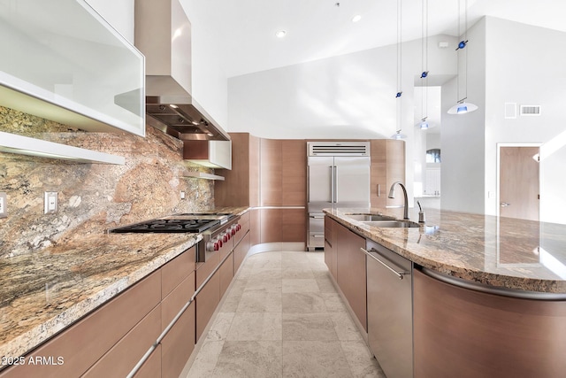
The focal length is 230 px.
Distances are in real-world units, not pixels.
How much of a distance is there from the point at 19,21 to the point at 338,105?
4.90m

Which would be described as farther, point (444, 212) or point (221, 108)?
point (221, 108)

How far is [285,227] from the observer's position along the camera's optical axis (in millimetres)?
4535

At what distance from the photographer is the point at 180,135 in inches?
104

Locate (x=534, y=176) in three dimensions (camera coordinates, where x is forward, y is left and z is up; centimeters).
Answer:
(449, -496, 24)

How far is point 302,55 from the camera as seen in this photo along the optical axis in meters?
4.59

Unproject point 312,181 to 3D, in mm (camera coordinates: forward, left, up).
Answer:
(4434, -577, 138)

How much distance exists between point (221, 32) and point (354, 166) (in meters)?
3.17

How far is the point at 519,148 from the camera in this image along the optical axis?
4508 mm

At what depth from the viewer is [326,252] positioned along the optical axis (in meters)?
3.14

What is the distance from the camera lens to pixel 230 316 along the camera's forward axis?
2.17m

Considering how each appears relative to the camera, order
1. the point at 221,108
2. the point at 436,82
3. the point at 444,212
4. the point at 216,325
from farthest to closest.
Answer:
the point at 436,82
the point at 221,108
the point at 444,212
the point at 216,325

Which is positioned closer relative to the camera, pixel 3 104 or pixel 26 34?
pixel 26 34

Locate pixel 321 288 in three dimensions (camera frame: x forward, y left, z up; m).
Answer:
(2.78, -0.47, -1.21)

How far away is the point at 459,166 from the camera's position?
5.11 meters

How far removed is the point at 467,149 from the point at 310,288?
4.70 meters

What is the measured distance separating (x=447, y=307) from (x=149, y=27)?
2.30 meters

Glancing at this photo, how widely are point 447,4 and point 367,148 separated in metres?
3.03

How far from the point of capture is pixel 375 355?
154 cm

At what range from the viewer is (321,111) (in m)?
4.99

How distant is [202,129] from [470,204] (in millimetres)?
5445

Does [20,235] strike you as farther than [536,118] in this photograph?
No

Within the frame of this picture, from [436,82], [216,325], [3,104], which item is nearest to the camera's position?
[3,104]
